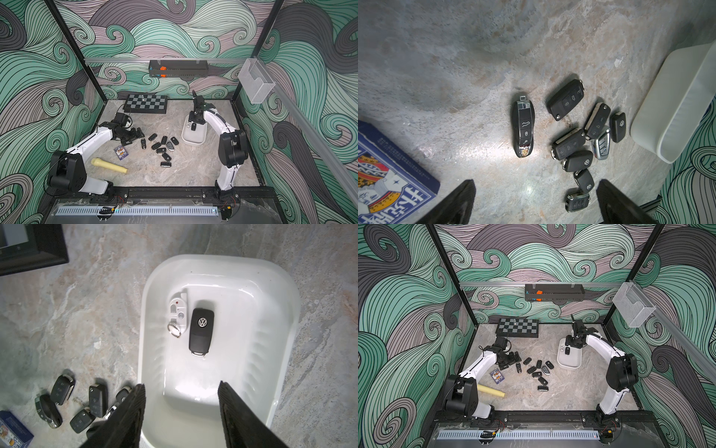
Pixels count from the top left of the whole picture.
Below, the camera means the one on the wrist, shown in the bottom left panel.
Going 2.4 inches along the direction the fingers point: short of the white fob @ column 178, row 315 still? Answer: yes
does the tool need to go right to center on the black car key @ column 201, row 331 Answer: yes
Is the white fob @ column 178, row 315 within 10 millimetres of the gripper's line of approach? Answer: no
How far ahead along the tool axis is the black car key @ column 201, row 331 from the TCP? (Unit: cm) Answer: 10.9 centimetres from the fingertips.
